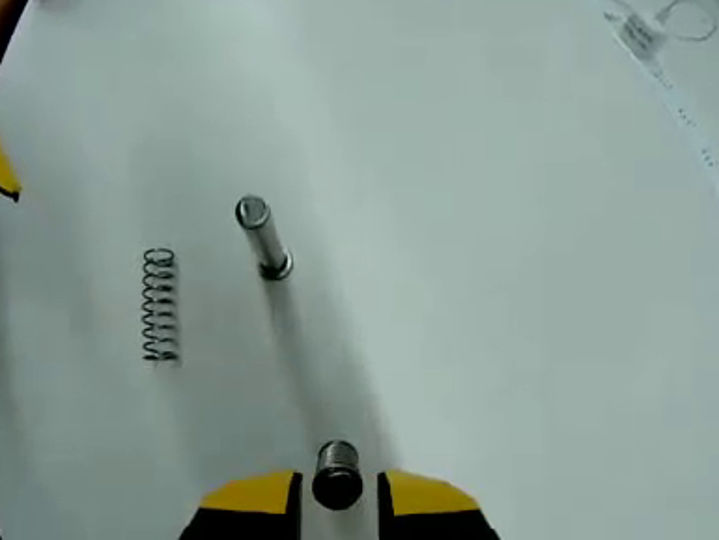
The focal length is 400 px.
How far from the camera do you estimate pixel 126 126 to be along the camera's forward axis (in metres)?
0.200

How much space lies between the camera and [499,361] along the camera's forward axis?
0.175 m

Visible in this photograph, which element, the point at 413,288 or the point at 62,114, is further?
the point at 62,114

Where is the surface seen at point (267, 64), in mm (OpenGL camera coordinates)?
(-55, 128, -217)

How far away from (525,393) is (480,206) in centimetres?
9.6

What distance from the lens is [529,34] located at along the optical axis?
0.810 ft

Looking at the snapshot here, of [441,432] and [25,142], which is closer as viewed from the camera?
[441,432]

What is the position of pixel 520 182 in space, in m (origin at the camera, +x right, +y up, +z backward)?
(0.089, 0.049, -0.204)

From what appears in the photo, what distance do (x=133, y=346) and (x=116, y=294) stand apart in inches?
1.14

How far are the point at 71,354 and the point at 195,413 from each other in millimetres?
77

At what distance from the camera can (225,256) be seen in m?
0.180

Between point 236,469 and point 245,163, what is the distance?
15.1cm

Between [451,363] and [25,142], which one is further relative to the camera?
[25,142]

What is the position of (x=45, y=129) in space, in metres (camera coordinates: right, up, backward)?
(-0.217, 0.102, -0.199)

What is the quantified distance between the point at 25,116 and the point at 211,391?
10.19 inches

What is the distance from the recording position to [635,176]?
0.216 m

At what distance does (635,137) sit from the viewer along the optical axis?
0.227 metres

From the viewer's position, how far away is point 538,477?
159 mm

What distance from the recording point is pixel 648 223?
20.6 cm

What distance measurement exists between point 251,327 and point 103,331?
7.8 centimetres

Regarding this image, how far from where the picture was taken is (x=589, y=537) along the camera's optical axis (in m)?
0.149
